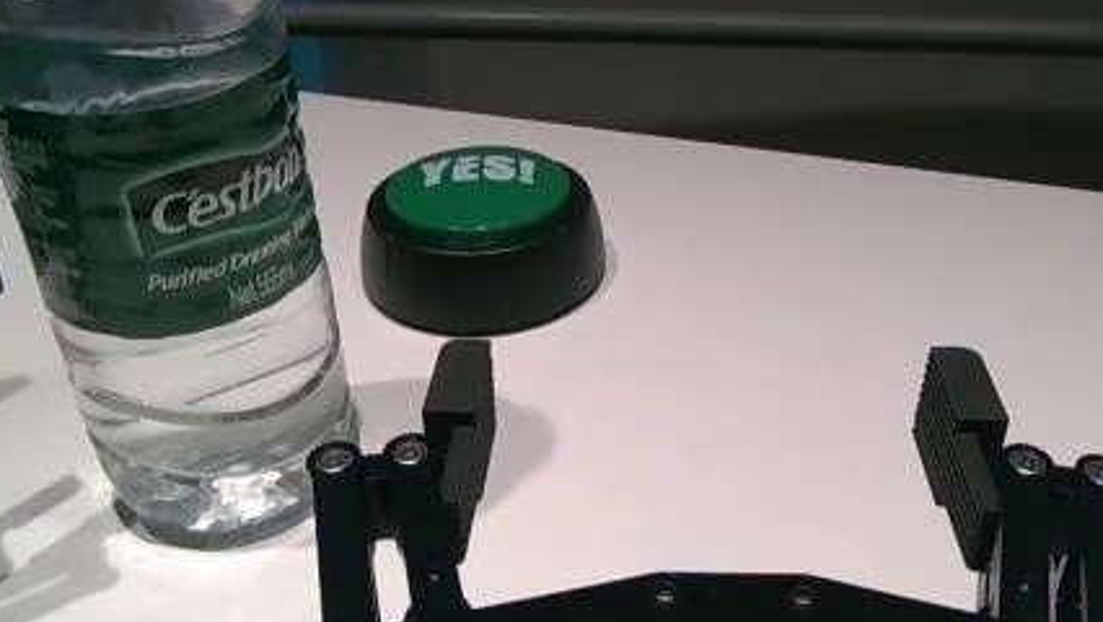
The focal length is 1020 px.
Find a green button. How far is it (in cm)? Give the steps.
Location: (482, 195)
Edges: (387, 204), (567, 191)
Apparent size = √((567 − 387)² + (204 − 191)²) = 180 px
Physical size ≈ 6.1 cm
Distance = focal length × physical size ÷ apparent size = 1020 × 6.1 ÷ 180 = 34.6 cm
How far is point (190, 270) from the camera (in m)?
0.213
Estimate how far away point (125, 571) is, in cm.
25.4
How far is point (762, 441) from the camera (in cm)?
29.1
